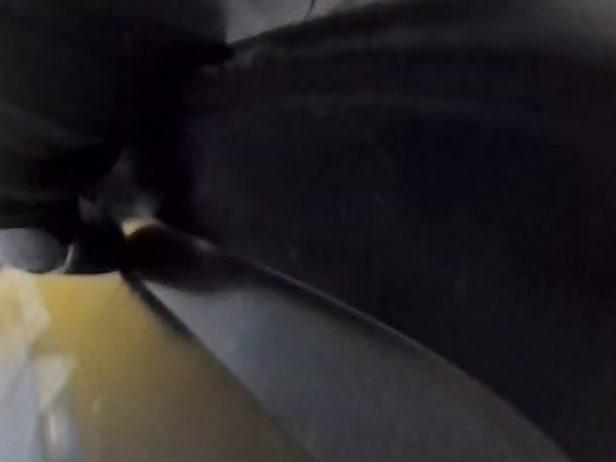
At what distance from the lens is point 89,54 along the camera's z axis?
4.9 cm

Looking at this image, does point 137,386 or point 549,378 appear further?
point 137,386

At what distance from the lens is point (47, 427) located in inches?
3.31

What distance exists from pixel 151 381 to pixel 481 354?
60 millimetres

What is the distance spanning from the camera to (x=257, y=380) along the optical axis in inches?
2.55

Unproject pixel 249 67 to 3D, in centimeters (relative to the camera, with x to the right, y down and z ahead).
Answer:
(-1.0, -2.8, 6.8)

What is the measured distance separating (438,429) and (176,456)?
45mm

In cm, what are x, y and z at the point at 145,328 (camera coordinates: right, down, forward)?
(-3.6, 2.1, 8.2)

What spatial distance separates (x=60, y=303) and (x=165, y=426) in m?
0.06

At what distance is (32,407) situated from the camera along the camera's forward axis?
90 mm

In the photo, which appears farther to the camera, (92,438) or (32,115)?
(92,438)

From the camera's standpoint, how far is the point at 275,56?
7.0cm

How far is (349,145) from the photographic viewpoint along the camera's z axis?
0.223 ft

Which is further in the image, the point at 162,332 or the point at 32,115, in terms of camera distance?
the point at 162,332

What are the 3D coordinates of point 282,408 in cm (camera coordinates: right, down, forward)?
(-0.4, 2.9, 6.2)

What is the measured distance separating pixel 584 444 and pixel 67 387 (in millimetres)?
100

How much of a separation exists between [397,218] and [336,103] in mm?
22

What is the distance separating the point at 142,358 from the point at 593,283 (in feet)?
0.26

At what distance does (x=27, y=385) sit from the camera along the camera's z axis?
0.10 m

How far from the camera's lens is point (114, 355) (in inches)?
3.20

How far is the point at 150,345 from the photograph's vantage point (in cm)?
7.9
